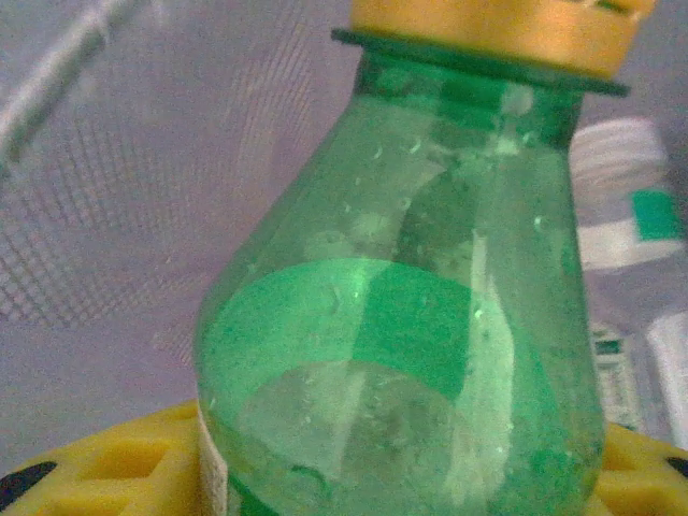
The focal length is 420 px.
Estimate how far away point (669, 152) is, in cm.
15.5
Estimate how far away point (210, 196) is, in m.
0.148
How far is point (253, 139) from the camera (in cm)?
14.7
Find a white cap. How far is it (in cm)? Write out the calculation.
Pixel: (615, 155)
Edges: (611, 121), (624, 192)
Size in the image = √((624 - 611)² + (192 - 121)²) = 72 px
Physical size ≈ 2.8 cm
Distance from the camera = focal length · physical size / size in the image = 420 · 2.8 / 72 = 16.3 cm
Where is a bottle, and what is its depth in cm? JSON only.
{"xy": [631, 241], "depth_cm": 14.8}
